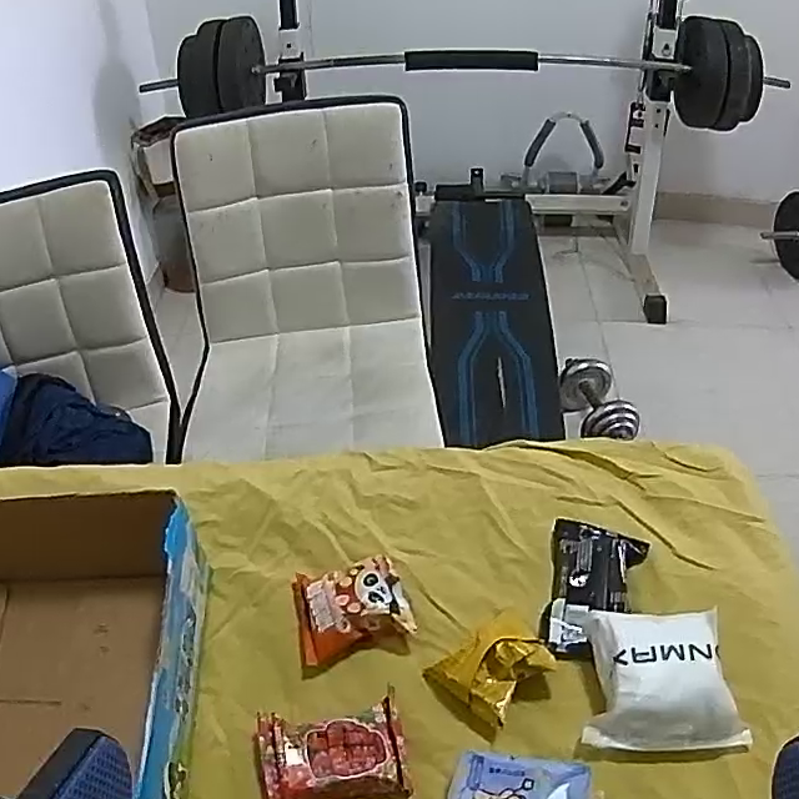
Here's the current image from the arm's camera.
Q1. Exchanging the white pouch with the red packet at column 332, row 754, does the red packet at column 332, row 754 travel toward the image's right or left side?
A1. right

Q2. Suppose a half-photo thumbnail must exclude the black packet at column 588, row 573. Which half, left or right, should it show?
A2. left

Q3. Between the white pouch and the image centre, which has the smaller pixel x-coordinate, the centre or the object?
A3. the centre

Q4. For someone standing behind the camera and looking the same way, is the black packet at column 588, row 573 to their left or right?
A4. right

